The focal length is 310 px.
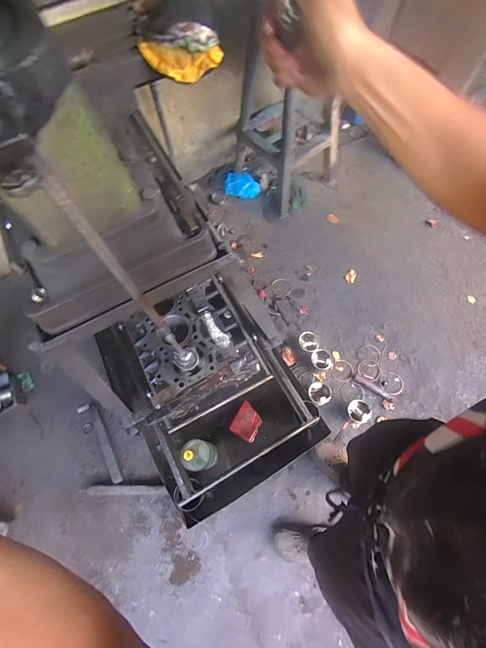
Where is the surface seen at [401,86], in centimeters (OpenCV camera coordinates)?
(15.7, -23.6, 30.3)

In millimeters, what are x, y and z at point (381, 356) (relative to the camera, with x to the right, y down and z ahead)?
(631, 147, 1387)

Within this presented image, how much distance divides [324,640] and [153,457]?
33.37 inches

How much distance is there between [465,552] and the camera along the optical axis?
0.639 feet

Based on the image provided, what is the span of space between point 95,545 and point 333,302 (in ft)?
4.618

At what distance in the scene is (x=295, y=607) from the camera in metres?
1.072

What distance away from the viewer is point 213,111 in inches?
59.68

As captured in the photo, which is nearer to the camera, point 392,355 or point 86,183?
point 86,183

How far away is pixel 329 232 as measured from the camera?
63.24 inches

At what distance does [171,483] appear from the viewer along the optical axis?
1.132 m

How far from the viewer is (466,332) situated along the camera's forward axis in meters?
1.391

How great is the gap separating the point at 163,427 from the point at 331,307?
918 mm

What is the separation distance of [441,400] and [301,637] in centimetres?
101.3

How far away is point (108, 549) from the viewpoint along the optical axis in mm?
1149

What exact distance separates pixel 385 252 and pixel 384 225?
0.167 metres

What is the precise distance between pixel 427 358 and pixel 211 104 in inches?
61.62

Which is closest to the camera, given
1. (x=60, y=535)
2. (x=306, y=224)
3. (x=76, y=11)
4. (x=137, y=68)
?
(x=137, y=68)

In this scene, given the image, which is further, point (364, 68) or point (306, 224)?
point (306, 224)

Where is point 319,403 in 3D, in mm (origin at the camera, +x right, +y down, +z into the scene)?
(314, 326, 1249)

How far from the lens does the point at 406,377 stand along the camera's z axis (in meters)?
1.346

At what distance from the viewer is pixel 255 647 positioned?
3.367ft

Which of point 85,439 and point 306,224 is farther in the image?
point 306,224

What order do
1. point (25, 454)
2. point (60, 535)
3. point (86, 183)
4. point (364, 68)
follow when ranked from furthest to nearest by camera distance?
point (25, 454), point (60, 535), point (86, 183), point (364, 68)
